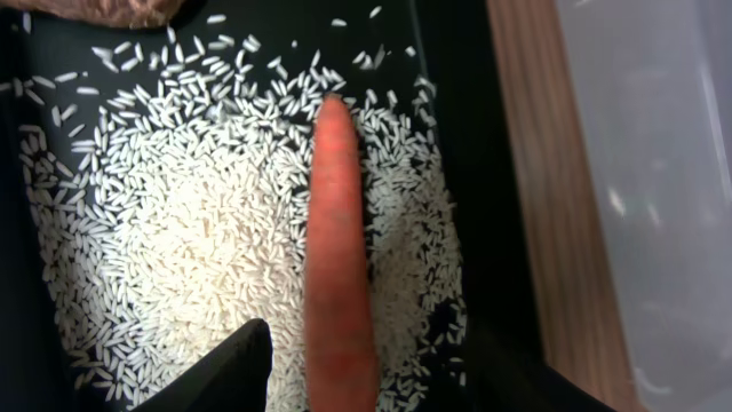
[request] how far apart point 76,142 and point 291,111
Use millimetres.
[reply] 80 millimetres
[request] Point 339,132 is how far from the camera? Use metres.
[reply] 0.156 metres
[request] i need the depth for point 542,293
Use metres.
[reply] 0.204 metres
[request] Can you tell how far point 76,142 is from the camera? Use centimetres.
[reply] 13.6 centimetres
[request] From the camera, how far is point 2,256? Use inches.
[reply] 4.9 inches
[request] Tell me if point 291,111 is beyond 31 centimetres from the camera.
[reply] No
